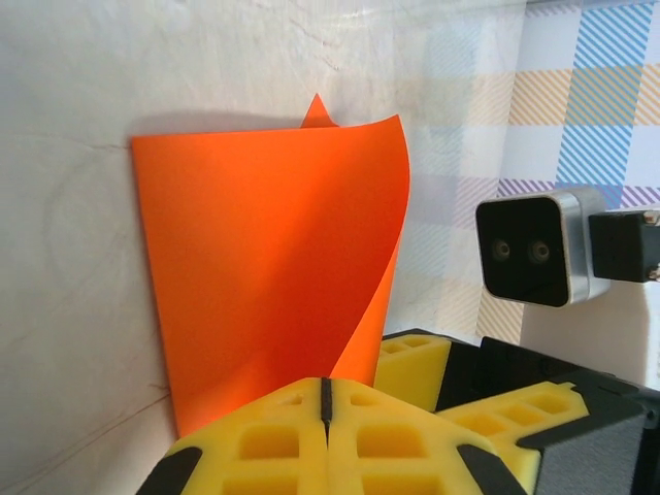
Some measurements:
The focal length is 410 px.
What translation, sideways and vertical only, points the jaws at the orange paper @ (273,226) in centimetres? 1.3 cm to the left, 3.2 cm up.
Determine the axial distance between the fingertips and the orange paper. In centimetres, please. Approximately 2.7 cm.
